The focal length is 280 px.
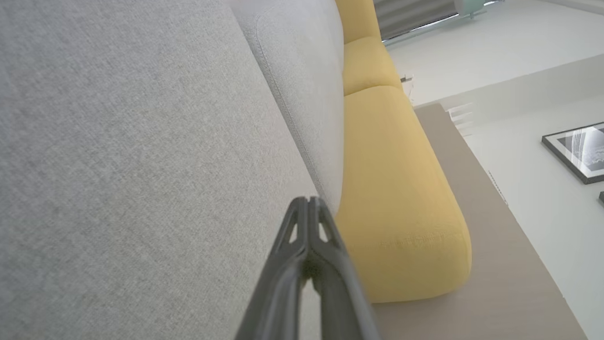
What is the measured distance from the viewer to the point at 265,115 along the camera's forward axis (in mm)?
357

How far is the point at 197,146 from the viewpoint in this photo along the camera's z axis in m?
0.215

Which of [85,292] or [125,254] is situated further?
[125,254]

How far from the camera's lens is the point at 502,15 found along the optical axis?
274.5cm

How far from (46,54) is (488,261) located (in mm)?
1134

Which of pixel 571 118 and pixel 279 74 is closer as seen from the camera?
pixel 279 74

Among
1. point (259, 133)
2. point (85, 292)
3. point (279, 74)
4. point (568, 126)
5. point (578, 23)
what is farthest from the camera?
point (578, 23)

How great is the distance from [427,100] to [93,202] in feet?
6.808

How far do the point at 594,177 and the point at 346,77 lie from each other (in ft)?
4.567

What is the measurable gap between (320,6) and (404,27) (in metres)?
2.493

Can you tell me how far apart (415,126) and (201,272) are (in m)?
1.187

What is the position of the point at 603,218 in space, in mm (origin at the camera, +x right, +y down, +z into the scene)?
(1295, 205, 1134)

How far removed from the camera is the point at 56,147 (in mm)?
128

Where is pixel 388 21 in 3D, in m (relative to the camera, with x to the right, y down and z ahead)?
(1.031, -1.779, 3.408)

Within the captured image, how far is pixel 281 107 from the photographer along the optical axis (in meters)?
0.601

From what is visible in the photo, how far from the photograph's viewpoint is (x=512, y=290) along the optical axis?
0.811m

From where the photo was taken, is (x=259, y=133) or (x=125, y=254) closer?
(x=125, y=254)

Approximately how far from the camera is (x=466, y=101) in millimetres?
1850

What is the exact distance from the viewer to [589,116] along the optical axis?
1.625 meters

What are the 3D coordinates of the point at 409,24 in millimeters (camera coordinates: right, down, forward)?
(1281, -1738, 3399)

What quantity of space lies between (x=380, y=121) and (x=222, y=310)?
1196 mm

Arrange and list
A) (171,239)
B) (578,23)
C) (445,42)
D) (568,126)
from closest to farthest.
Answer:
(171,239) < (568,126) < (578,23) < (445,42)

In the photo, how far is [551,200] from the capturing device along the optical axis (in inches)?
51.05
